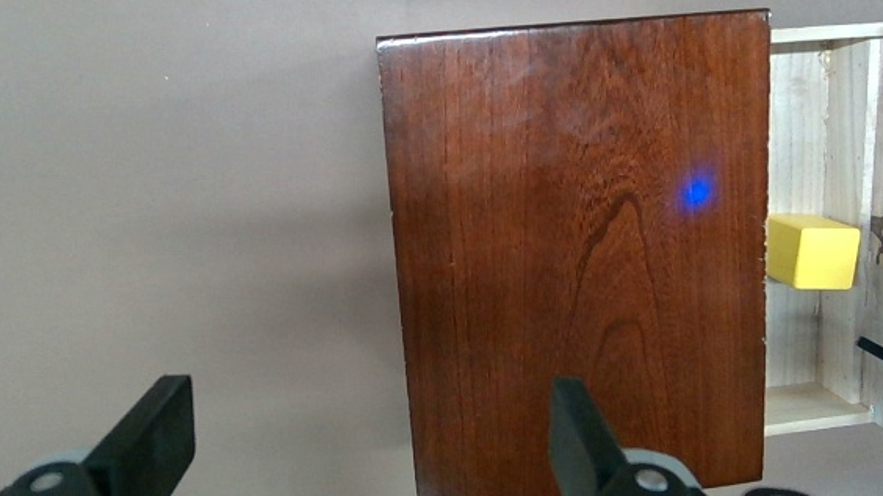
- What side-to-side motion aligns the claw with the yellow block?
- Right: 314mm
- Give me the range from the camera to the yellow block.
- 458mm
